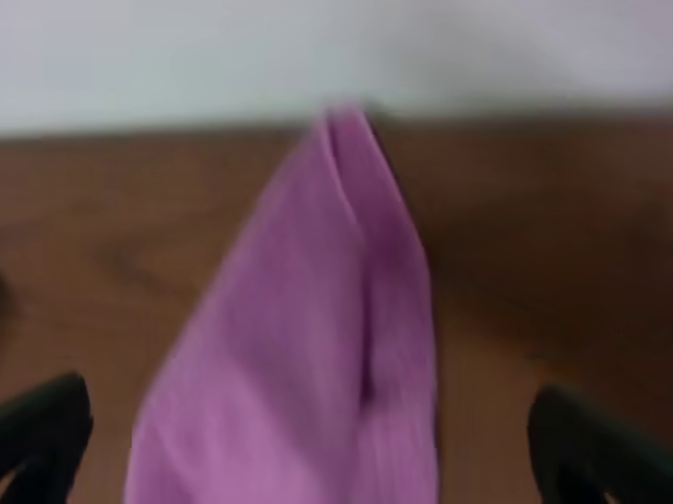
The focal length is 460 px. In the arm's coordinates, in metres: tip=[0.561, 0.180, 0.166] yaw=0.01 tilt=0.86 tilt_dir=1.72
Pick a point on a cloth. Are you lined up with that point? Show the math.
Cloth: pixel (285, 419)
Where the gripper would land, going straight down: (357, 440)
Gap right in the image ≈ -0.040 m
Gap up in the image ≈ 0.010 m
Image right, in the arm's axes = (cos(yaw), sin(yaw)) = (cos(0.01), sin(0.01)) = (1.000, 0.010)
Image up, in the arm's axes = (-sin(yaw), cos(yaw)) = (-0.010, 1.000)
Move = gap right × image right + gap up × image up = -0.040 × (1.000, 0.010) + 0.010 × (-0.010, 1.000) = (-0.040, 0.010) m
New position = tip + move = (0.561, 0.180) + (-0.040, 0.010) = (0.521, 0.190) m
Length of the move = √((-0.040)² + 0.010²) = 0.041 m
Lined up (within 0.02 m)? 0.041 ≥ 0.02, so no
